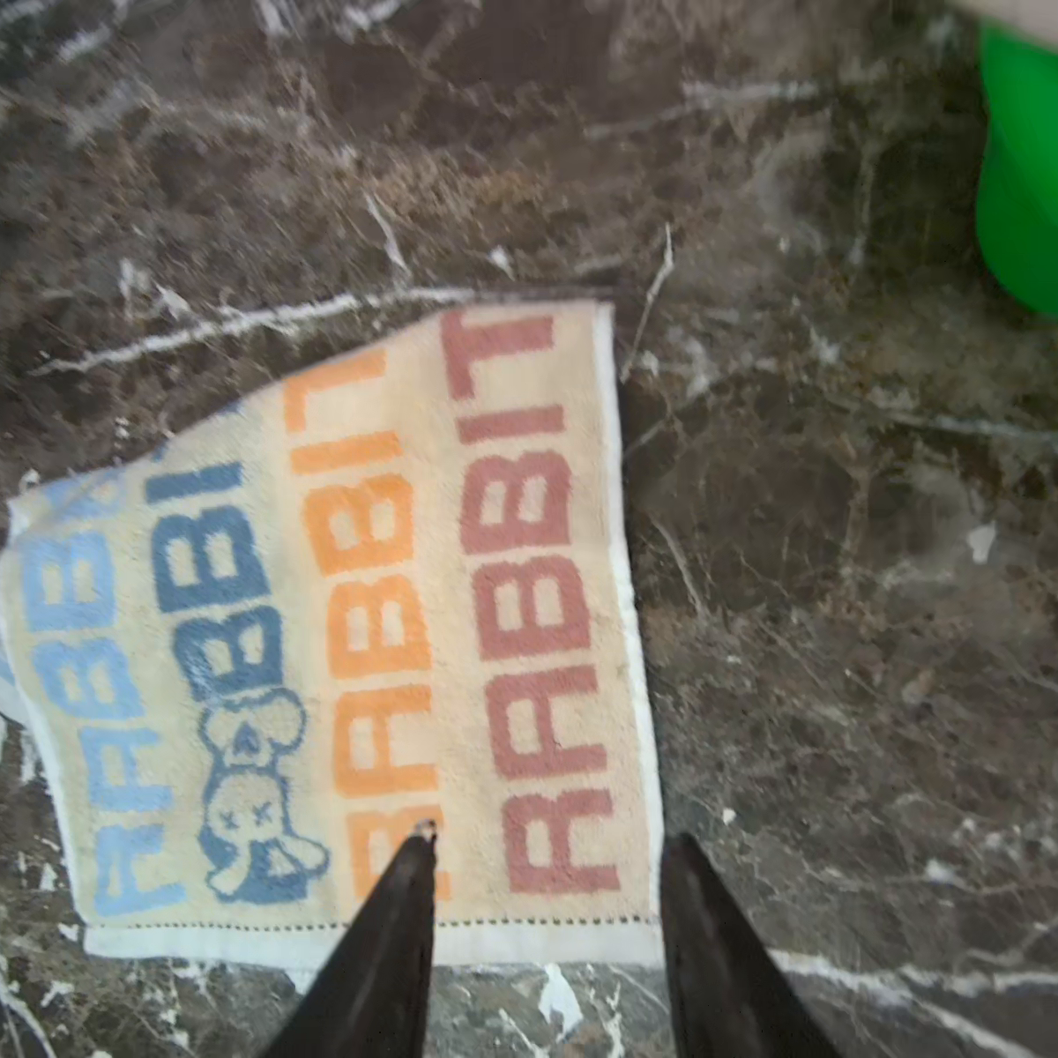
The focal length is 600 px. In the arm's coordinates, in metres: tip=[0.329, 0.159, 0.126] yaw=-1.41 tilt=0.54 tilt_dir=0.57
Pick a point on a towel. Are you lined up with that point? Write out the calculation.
Towel: pixel (305, 648)
Where the gripper would land: (618, 686)
Offset right in the picture ≈ -0.124 m
Offset up in the picture ≈ 0.009 m
Picture right, in the arm's axes = (cos(yaw), sin(yaw)) = (cos(-1.41), sin(-1.41)) = (0.160, -0.987)
Picture up, in the arm's axes = (-sin(yaw), cos(yaw)) = (0.987, 0.160)
Move = offset right × picture right + offset up × picture up = -0.124 × (0.160, -0.987) + 0.009 × (0.987, 0.160) = (-0.011, 0.124) m
New position = tip + move = (0.329, 0.159) + (-0.011, 0.124) = (0.318, 0.283) m
Length of the move = √((-0.011)² + 0.124²) = 0.124 m
Lined up (within 0.02 m)? 0.124 ≥ 0.02, so no
